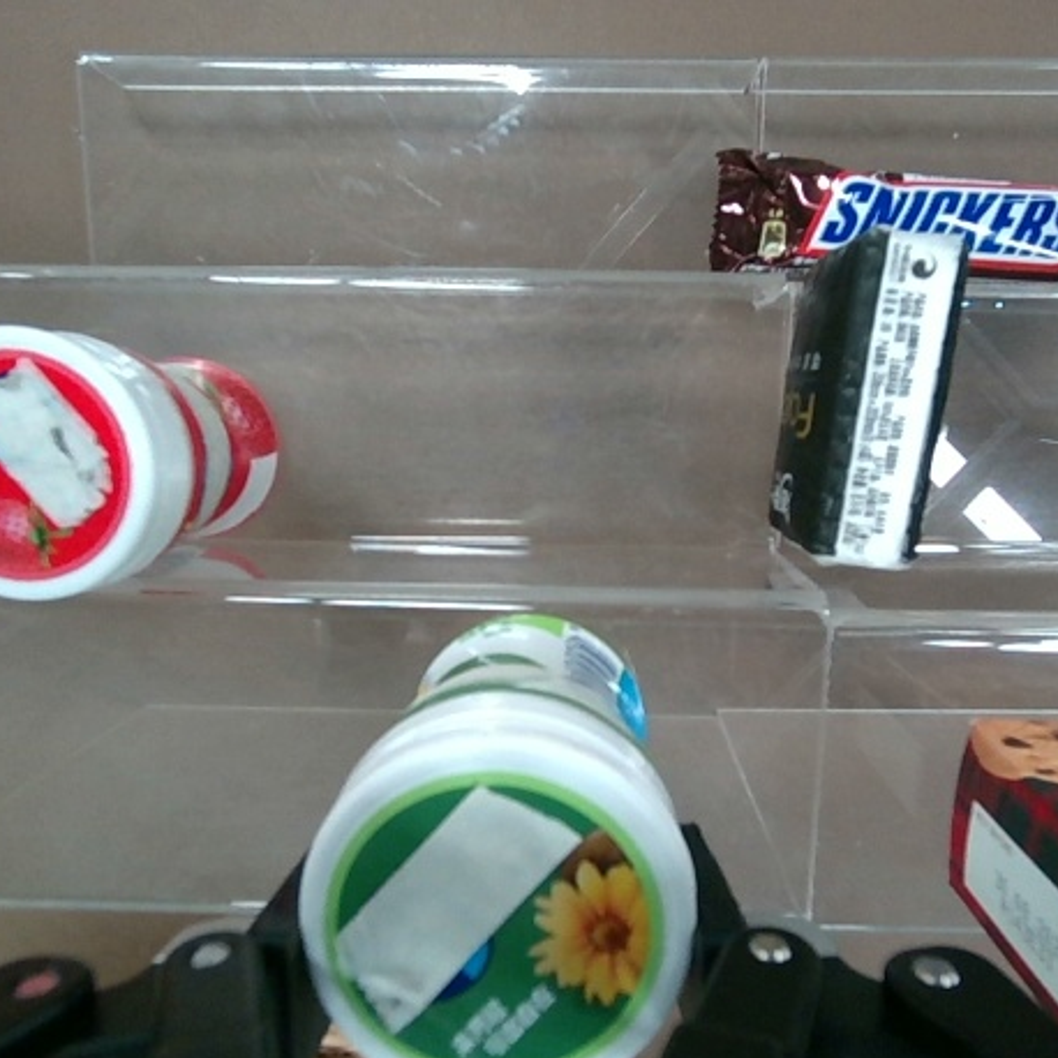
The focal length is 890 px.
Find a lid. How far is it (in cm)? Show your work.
Location: (497, 982)
Opposite edges: (353, 778), (644, 1046)
Apparent span = √((644 - 353)² + (1046 - 778)²) = 396 px
Real span ≈ 5.3 cm
Depth = focal length · real span / apparent span = 890 · 5.3 / 396 = 11.9 cm
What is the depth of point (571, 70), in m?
0.32
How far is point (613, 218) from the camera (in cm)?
32.7
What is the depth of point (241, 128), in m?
0.32
